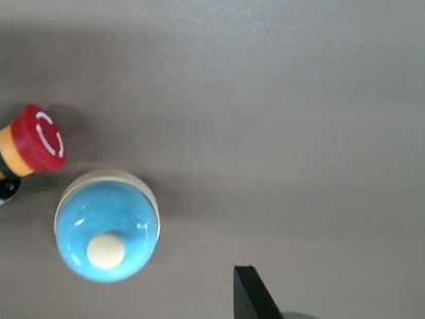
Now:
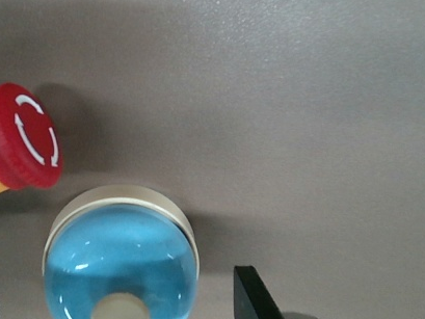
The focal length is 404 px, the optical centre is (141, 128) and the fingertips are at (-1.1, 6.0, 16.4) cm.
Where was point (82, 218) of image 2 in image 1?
[81, 191]
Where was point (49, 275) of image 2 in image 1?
[59, 228]
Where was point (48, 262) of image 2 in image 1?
[58, 220]
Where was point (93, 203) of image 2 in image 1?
[87, 180]
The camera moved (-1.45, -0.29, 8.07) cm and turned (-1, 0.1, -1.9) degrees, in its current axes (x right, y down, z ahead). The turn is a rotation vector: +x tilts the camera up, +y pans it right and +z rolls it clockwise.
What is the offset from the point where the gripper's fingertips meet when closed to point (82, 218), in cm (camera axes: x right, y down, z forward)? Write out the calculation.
Match in image 1: (81, 191)
Lens distortion: small
Corrected for the turn = (81, 191) rotated by (1, -0.1, 1.9) degrees = (78, 182)
Parallax in y = 182 − 218 = -36 px
Pixels from centre = 182 − 128 = 54 px
Depth = (focal length × move down − pixels from centre × move ahead) / parallax = (404 × (-0.29) − 54 × 8.07) / (-36) = (-117.16 − 435.78) / (-36) = -552.94 / (-36) = 15.4 cm
Right of the camera = (x − centre x) × depth / focal length = (82 − 141) × 15.4 / 404 = -2.2 cm
Down from the camera = (y − centre y) × depth / focal length = (218 − 128) × 15.4 / 404 = 3.4 cm
Offset = (right, down, depth) − fingertips = (-2.2, 3.4, 15.4) − (-1.1, 6.0, 16.4) = (-1.1, -2.6, -1.0) cm
Would closing now pinch that exact spot? no
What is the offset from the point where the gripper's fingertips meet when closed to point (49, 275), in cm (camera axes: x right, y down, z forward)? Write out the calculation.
Match in image 1: (59, 228)
Lens distortion: small
Corrected for the turn = (59, 228) rotated by (1, -0.1, 1.9) degrees = (55, 218)
Parallax in y = 218 − 275 = -57 px
Pixels from centre = 218 − 128 = 90 px
Depth = (focal length × move down − pixels from centre × move ahead) / parallax = (404 × (-0.29) − 90 × 8.07) / (-57) = (-117.16 − 726.3) / (-57) = -843.46 / (-57) = 14.8 cm
Right of the camera = (x − centre x) × depth / focal length = (49 − 141) × 14.8 / 404 = -3.4 cm
Down from the camera = (y − centre y) × depth / focal length = (275 − 128) × 14.8 / 404 = 5.4 cm
Offset = (right, down, depth) − fingertips = (-3.4, 5.4, 14.8) − (-1.1, 6.0, 16.4) = (-2.3, -0.6, -1.6) cm
Would closing now pinch that exact spot? maybe
